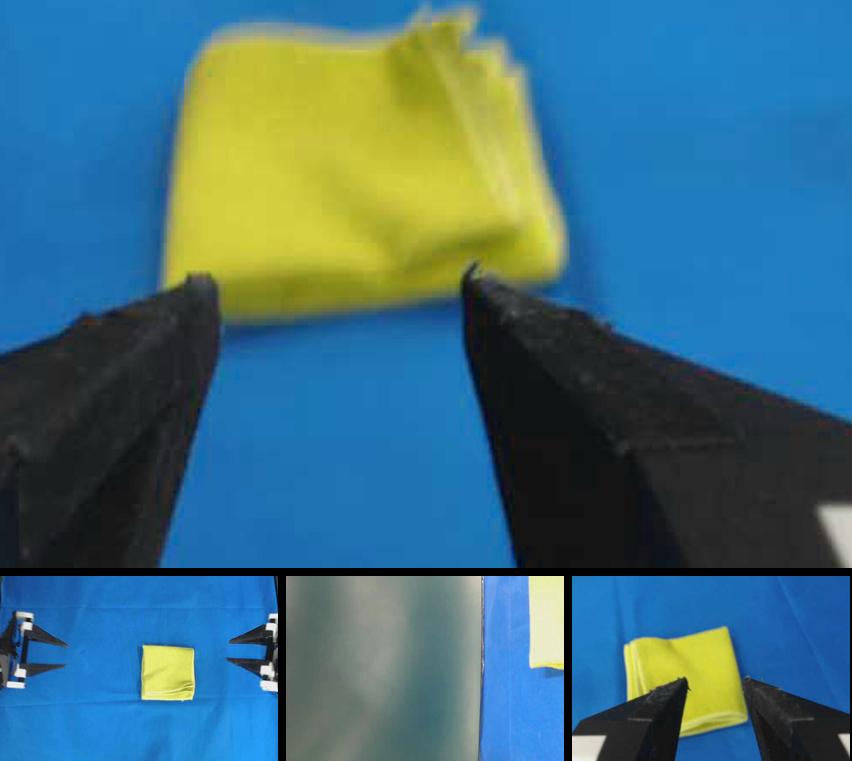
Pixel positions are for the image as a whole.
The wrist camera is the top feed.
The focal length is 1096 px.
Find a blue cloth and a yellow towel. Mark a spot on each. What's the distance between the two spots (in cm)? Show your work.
Blue cloth: pixel (694, 64), depth ≈ 47.9 cm
Yellow towel: pixel (349, 168), depth ≈ 44.8 cm
Offset in the image plane ≈ 15.9 cm
Depth offset = 47.9 − 44.8 = 3.1 cm
Total distance = √(offset in the image plane² + depth offset²) = √(15.9² + 3.1²) = 16.2 cm
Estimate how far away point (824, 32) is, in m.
0.483
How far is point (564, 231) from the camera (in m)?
0.428
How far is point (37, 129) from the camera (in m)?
0.502
